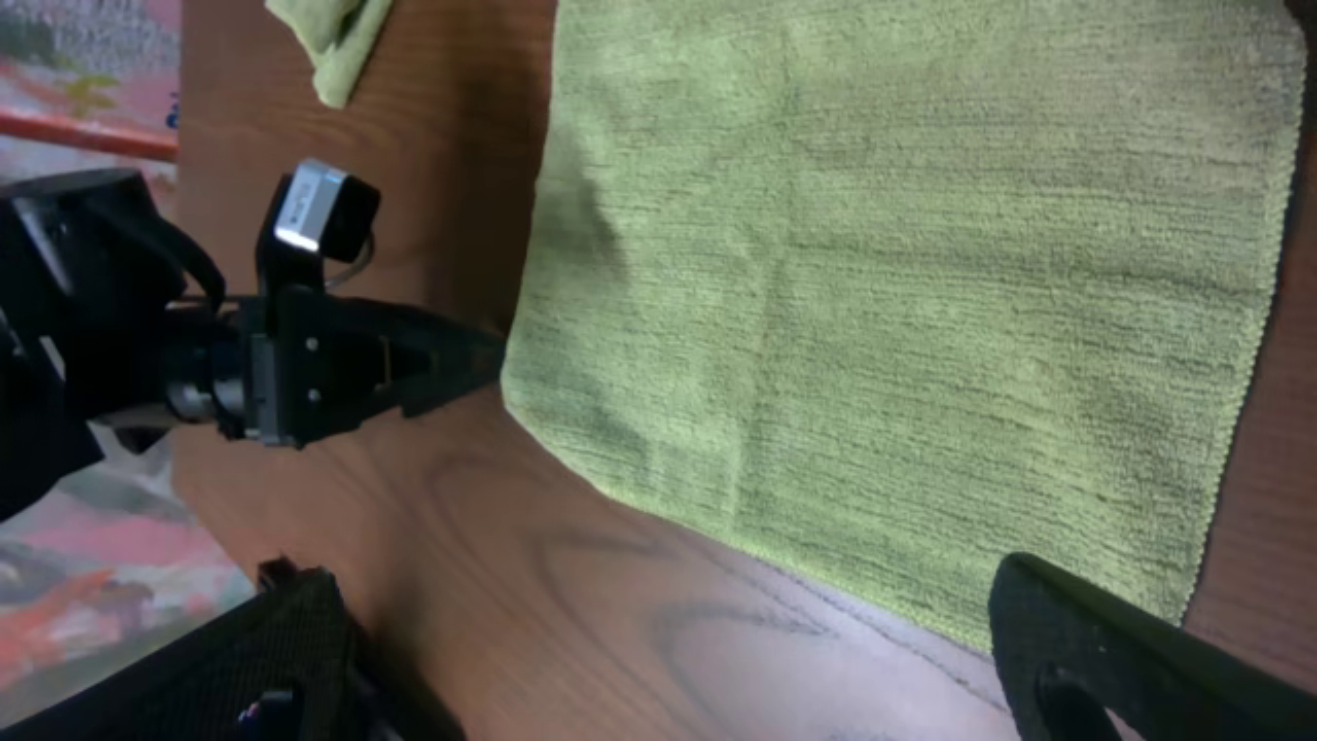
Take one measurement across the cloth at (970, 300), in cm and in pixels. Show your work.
Physical size ≈ 30.8 cm
Endpoints: (533, 235), (1257, 344)
Size in pixels = √((1257 − 533)² + (344 − 235)²) = 732 px
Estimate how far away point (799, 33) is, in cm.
26.6
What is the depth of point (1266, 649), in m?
0.183
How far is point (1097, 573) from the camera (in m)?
0.207
